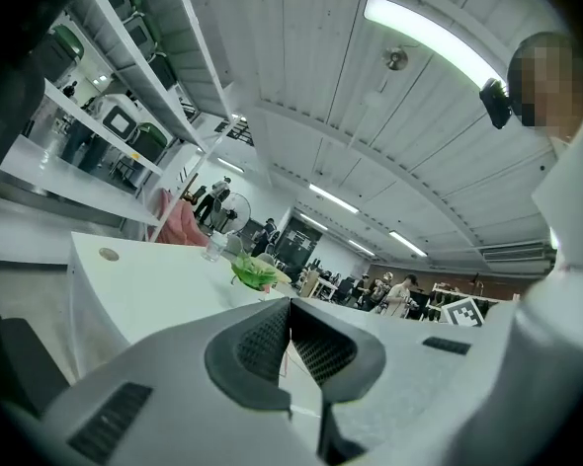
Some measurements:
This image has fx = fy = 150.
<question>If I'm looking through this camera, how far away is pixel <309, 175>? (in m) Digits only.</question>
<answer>3.56</answer>
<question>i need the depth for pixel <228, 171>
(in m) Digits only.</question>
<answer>4.79</answer>
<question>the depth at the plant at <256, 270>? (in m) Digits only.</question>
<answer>0.48</answer>
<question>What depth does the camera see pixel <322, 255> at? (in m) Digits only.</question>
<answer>5.20</answer>
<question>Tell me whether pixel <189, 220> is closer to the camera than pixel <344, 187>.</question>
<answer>Yep</answer>
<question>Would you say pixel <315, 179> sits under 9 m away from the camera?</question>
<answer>Yep</answer>
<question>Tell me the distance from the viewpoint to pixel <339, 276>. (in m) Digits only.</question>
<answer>5.02</answer>
